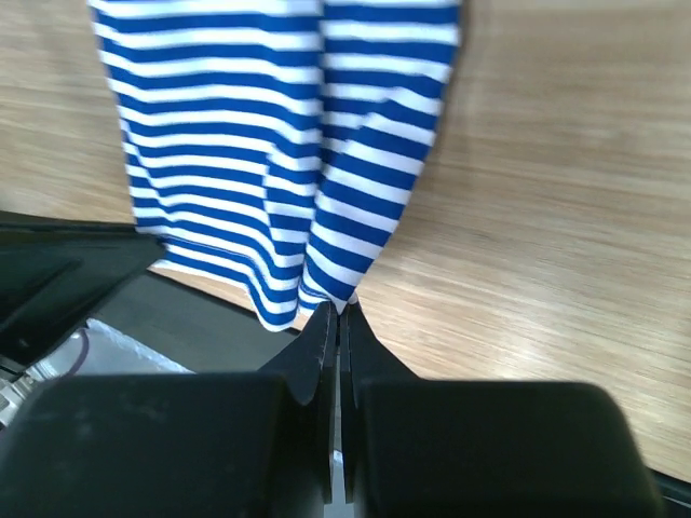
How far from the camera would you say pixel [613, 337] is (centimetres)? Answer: Approx. 14.4 cm.
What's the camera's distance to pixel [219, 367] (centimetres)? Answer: Approx. 33.6 cm.
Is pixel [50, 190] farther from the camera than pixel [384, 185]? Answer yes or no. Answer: Yes.
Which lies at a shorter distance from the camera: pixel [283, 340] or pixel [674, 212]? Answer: Pixel [674, 212].
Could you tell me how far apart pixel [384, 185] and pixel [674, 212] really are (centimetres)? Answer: Approx. 7.9 cm.
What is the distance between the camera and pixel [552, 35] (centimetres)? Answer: Approx. 10.5 cm.
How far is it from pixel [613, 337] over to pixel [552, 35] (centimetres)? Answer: Approx. 10.0 cm.
